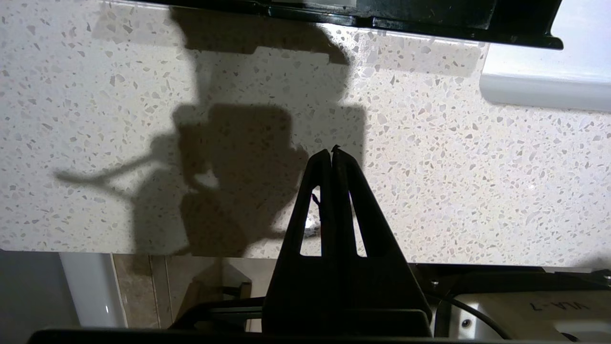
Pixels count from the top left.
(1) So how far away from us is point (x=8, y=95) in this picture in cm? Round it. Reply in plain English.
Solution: Close to 18 centimeters.
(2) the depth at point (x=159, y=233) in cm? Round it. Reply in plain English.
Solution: The depth is 23 centimeters.
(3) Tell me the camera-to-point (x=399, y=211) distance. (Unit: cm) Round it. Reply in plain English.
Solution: 23 centimeters or so.
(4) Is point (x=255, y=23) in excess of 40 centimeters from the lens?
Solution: no
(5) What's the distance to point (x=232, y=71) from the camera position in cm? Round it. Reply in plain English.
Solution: Roughly 18 centimeters.
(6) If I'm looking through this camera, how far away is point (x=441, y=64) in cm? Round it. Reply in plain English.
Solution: Its depth is about 19 centimeters.
